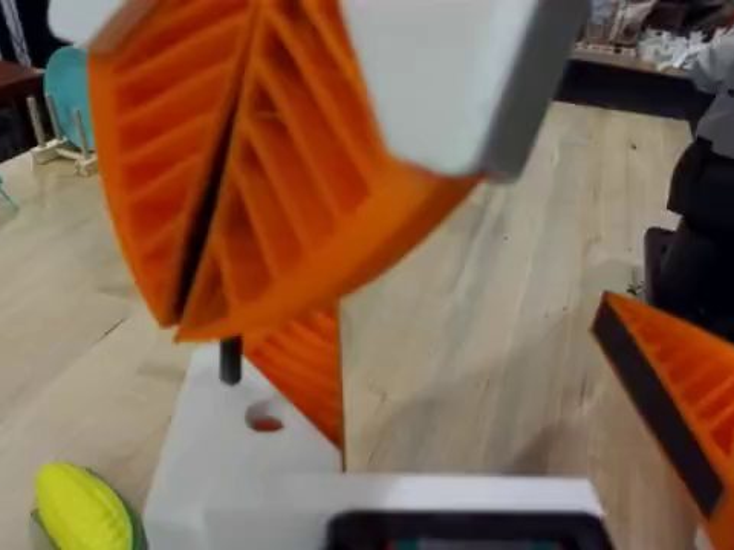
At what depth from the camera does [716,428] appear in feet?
0.595

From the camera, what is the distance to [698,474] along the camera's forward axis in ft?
0.589

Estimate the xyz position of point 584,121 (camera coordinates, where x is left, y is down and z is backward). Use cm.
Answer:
(-32.2, -22.8, -84.6)

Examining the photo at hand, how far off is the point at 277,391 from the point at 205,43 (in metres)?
0.078

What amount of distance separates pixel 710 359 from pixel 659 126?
77.9 cm

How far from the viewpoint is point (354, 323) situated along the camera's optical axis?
0.440 meters

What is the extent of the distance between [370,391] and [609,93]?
185.2cm

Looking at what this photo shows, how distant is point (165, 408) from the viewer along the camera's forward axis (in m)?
0.359

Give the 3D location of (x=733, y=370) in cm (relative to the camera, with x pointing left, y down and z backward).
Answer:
(-11.2, 2.9, -17.6)

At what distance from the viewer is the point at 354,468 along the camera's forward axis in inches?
13.07

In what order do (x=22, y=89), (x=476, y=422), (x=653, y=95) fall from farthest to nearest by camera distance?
1. (x=653, y=95)
2. (x=22, y=89)
3. (x=476, y=422)

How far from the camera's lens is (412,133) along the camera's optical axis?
0.087 metres

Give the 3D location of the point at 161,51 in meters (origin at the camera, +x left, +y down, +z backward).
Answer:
(0.045, -0.049, -0.119)

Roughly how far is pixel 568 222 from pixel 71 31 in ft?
1.792

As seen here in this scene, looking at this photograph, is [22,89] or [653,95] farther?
[653,95]

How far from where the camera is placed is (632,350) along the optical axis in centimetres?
18.6

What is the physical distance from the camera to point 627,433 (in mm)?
367

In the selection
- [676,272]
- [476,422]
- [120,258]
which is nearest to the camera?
[476,422]

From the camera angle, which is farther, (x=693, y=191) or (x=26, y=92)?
(x=26, y=92)

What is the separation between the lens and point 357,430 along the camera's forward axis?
356mm

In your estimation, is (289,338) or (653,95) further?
(653,95)

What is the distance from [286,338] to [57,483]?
0.733 feet

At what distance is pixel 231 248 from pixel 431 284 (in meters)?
0.384
